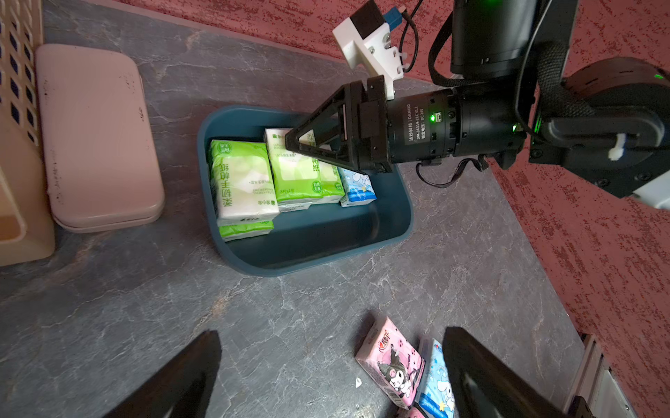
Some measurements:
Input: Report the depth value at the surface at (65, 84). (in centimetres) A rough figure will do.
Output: Close to 20 cm.
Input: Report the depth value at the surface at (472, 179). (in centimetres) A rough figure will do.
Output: Close to 58 cm.
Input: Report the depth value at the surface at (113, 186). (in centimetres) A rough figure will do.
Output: Close to 19 cm.
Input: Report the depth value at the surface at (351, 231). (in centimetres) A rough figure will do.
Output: Close to 33 cm.
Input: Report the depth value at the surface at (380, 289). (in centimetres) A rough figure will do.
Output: Close to 32 cm.
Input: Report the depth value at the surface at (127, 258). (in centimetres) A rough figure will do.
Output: Close to 20 cm.
